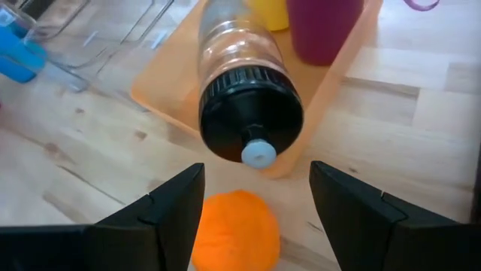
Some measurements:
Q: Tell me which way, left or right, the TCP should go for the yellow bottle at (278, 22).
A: Right.
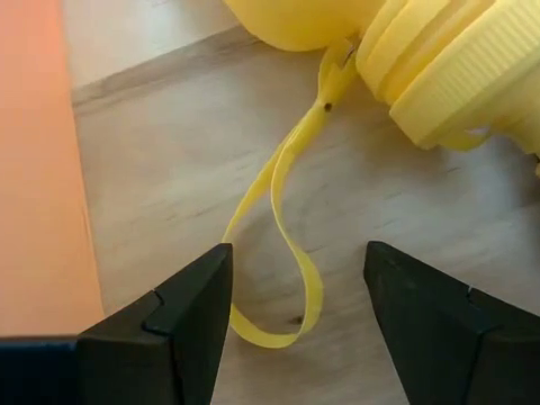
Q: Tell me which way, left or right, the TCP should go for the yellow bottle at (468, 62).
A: Right.
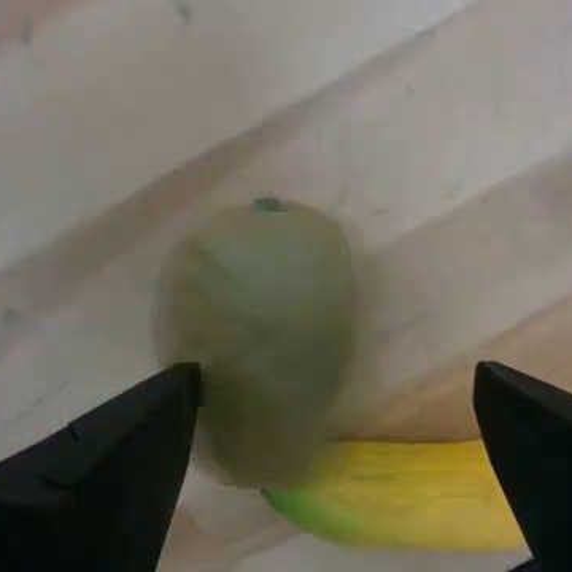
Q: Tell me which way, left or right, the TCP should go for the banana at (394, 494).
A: Right.
